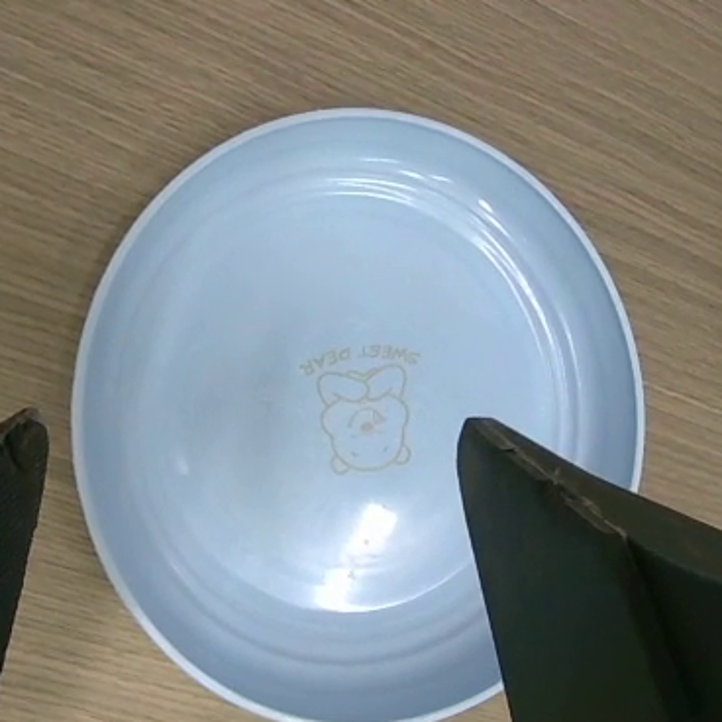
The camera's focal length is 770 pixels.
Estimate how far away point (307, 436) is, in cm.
26.6
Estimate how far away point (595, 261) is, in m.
0.275
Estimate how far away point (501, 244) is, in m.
0.282
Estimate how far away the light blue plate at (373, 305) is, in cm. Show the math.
Real size ≈ 20.0 cm
Opposite edges: (177, 662), (514, 163)
Size in pixels = √((514 − 177)² + (662 − 163)²) = 602 px
Distance = focal length × real size ÷ size in pixels = 770 × 20.0 ÷ 602 = 25.6 cm
